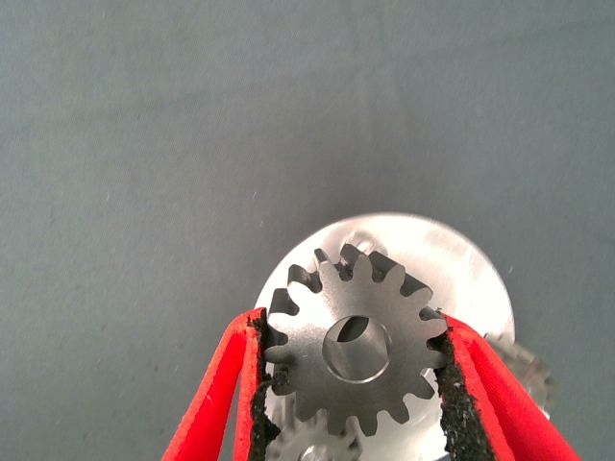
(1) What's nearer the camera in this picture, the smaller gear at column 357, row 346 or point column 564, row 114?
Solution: the smaller gear at column 357, row 346
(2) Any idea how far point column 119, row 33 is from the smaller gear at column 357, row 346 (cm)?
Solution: 17.6 cm
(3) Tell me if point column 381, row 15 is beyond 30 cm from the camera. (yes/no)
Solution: no
